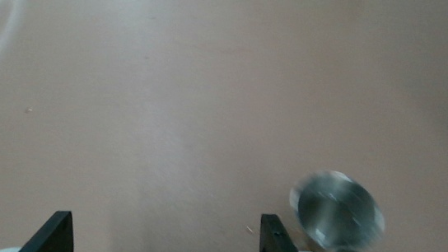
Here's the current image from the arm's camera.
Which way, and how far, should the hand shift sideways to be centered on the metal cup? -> Right by 11.4 cm.
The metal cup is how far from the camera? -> 21.9 cm.
